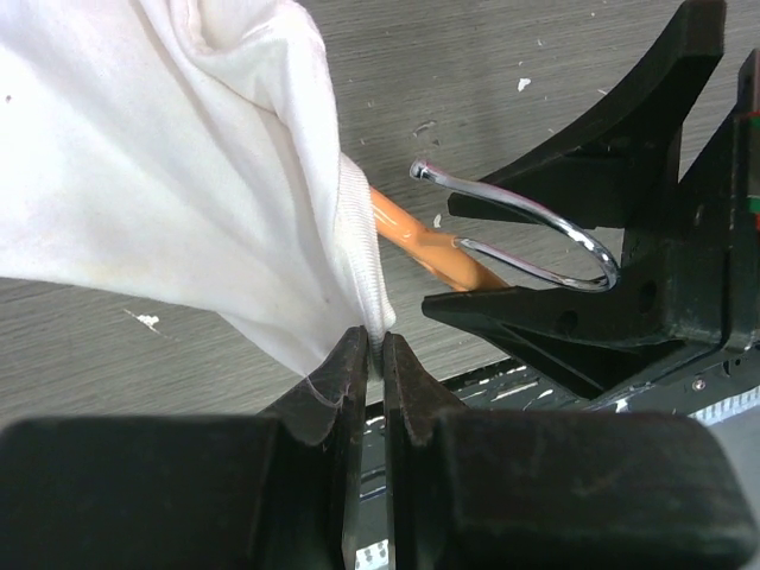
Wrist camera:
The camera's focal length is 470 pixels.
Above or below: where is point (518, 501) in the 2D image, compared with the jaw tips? below
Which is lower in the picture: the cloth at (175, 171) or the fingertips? the fingertips
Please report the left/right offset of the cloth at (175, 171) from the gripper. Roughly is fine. left 92 millimeters
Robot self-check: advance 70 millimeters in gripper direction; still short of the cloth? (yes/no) yes
